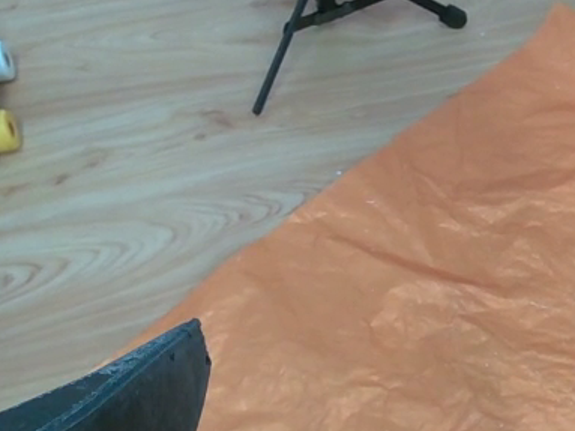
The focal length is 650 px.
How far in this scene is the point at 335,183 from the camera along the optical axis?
45.2 centimetres

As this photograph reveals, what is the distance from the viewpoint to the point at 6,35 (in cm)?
54.2

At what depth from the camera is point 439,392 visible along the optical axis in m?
0.371

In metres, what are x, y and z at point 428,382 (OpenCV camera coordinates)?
(0.084, 0.100, 0.374)

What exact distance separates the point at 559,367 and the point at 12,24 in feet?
1.555

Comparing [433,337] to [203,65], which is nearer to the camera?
[433,337]

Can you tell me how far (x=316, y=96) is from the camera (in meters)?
0.496

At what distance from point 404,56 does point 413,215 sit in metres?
0.149

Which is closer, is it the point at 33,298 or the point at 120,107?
the point at 33,298

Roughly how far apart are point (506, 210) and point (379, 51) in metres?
0.171

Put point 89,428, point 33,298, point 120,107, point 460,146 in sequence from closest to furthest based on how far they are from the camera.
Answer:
1. point 89,428
2. point 33,298
3. point 460,146
4. point 120,107

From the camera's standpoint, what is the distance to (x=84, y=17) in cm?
54.8

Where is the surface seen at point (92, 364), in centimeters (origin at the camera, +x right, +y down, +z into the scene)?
(-11.2, 8.8, 40.0)

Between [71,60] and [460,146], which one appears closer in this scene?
[460,146]

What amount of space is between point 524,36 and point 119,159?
330 mm

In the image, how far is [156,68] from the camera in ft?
1.699

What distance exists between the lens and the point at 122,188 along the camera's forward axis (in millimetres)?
463

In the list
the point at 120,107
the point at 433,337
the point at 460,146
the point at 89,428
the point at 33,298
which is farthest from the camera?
the point at 120,107

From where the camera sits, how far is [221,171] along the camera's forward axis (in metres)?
0.465

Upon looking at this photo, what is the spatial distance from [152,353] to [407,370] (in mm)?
283

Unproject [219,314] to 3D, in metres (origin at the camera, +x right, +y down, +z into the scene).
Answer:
(-0.040, 0.061, 0.406)

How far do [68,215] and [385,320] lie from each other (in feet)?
0.718

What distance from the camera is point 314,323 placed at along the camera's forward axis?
0.399 metres
